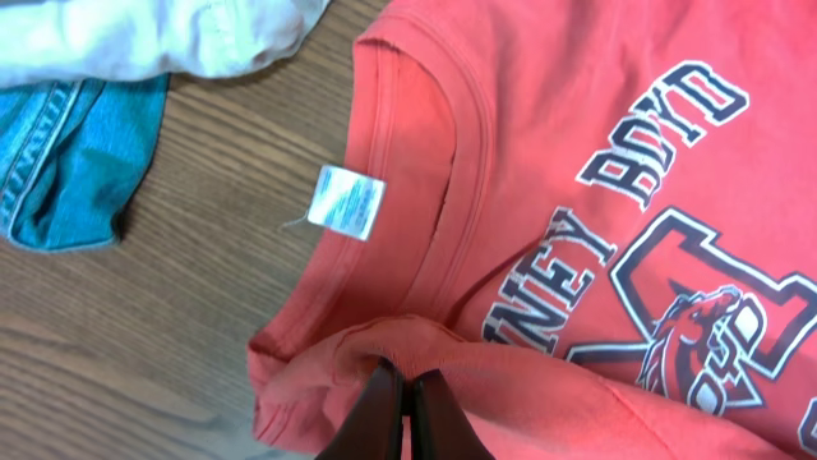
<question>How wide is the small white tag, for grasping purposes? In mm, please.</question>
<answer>36 mm.</answer>
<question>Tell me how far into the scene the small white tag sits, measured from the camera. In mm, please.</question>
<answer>223 mm.</answer>
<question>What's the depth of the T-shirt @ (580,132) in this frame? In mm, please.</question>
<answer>219 mm.</answer>
